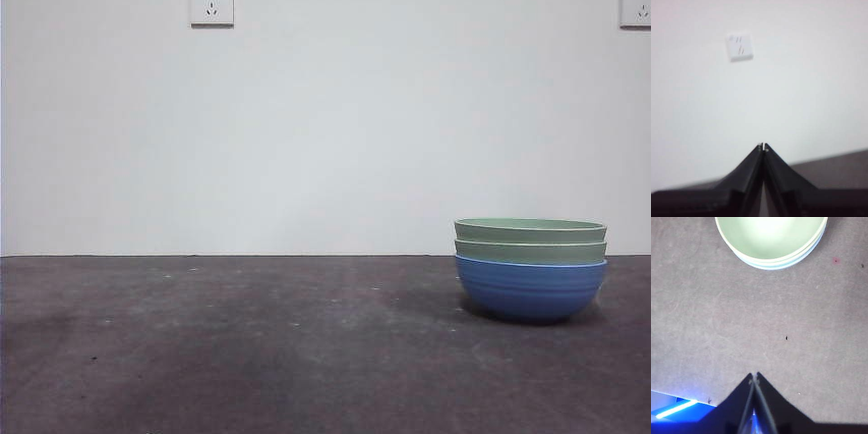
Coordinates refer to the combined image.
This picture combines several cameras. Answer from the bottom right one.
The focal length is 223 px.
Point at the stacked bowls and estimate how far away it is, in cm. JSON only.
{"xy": [771, 239], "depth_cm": 33.7}
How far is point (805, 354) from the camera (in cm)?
34.0
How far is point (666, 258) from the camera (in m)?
0.380
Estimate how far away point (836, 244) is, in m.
0.328
